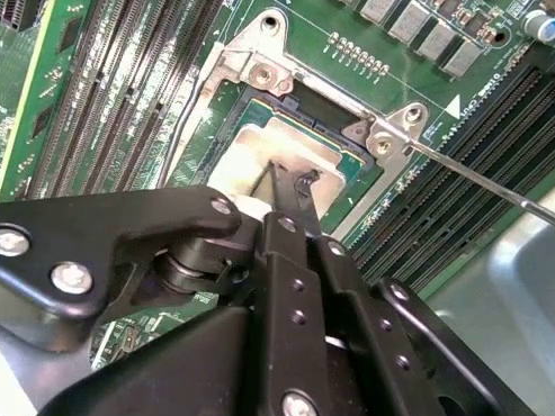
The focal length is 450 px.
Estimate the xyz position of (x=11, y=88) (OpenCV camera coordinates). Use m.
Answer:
(-0.088, -0.040, 0.143)

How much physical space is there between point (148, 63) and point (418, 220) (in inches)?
4.41

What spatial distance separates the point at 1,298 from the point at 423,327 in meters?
0.09

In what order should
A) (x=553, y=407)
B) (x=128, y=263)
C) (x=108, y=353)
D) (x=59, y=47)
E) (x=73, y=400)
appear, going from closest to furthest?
(x=73, y=400) < (x=128, y=263) < (x=59, y=47) < (x=553, y=407) < (x=108, y=353)

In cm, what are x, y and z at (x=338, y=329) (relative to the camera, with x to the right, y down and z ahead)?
(1.4, 2.8, 10.1)

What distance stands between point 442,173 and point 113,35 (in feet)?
0.39

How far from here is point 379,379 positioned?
80mm

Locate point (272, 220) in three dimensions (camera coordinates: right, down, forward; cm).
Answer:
(-0.1, 0.3, 11.7)

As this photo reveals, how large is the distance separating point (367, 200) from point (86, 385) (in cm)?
12.9

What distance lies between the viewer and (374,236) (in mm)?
178

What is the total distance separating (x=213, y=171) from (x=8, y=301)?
0.10 meters

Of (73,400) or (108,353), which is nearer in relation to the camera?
(73,400)

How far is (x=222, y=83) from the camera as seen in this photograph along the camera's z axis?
0.14m

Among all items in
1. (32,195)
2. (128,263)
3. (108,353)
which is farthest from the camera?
(108,353)

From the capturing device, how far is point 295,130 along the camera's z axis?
0.15m

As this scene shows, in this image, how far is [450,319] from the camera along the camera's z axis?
0.19m

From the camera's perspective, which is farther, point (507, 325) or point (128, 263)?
point (507, 325)

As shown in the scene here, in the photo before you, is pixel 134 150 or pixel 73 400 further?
pixel 134 150

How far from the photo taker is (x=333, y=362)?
88 millimetres

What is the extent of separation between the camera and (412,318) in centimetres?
11.1

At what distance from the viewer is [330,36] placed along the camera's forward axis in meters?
0.14

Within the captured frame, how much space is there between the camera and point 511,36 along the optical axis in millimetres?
140

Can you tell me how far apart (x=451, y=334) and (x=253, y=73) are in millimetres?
91
